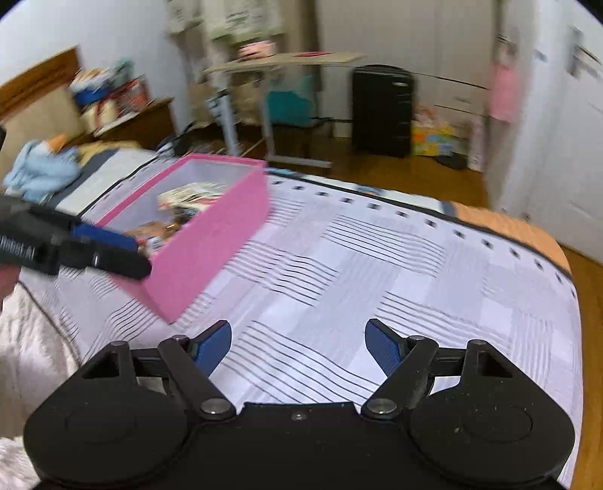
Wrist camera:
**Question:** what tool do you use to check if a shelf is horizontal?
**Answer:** A spirit level

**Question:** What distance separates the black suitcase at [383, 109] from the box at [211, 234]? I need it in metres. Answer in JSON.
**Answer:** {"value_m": 1.306}

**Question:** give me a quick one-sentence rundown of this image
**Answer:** A black two-fingered gripper is over a bed with a white and grey patterned cover and an open pink box on it, with a small table and a black suitcase in the background.

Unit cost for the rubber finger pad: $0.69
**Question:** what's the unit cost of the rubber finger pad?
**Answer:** $0.69

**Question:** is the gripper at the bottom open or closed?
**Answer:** It's open

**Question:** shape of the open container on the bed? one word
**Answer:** Rectangular

